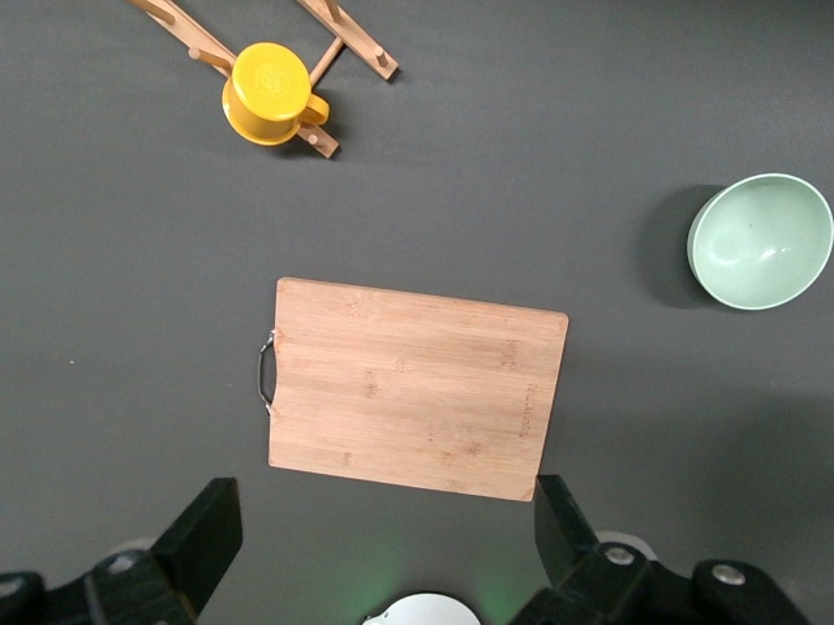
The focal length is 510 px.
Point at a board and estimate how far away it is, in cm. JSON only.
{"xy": [413, 388], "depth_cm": 59.0}
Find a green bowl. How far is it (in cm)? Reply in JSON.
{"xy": [762, 241], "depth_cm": 53.2}
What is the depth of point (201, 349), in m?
0.605
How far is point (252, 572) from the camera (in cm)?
67.5
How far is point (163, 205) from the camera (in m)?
0.567
